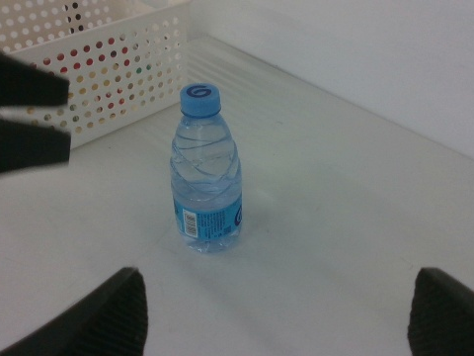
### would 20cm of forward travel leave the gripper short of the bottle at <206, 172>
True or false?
True.

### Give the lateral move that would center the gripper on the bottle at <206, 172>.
Approximately 4.9cm to the left.

